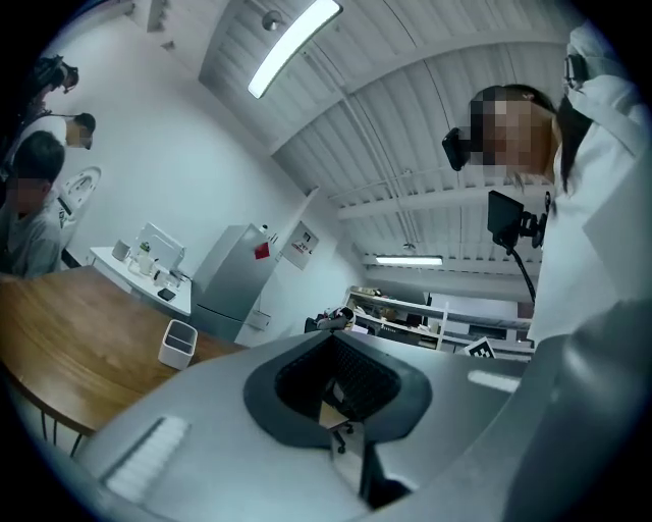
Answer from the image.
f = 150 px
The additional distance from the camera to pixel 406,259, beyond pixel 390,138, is 1.05 m.
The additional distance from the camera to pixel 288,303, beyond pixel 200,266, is 0.74 m.
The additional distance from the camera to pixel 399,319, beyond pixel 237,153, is 1.29 m.
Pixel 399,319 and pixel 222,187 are 3.82 m apart.
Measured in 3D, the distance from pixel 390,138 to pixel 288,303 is 2.48 m.
